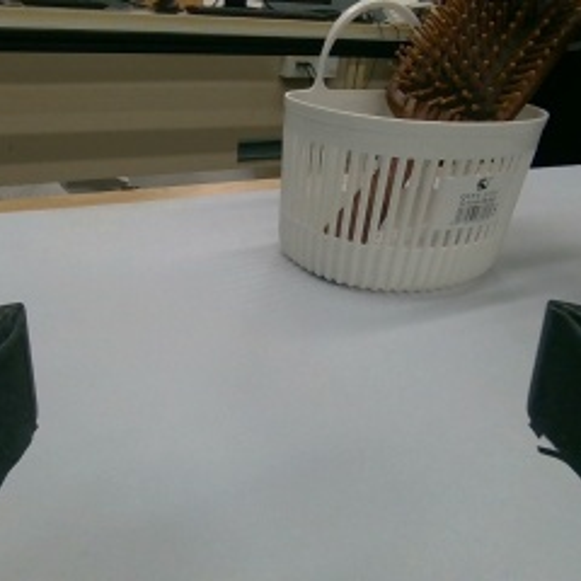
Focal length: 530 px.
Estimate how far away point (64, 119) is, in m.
1.352
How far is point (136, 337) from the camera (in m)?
0.263
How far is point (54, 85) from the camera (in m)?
1.301
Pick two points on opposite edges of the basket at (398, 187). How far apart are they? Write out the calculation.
Physical size ≈ 13.8 cm
Edge pixels: (282, 173), (515, 207)
Size in pixels = √((515 − 282)² + (207 − 173)²) = 235 px
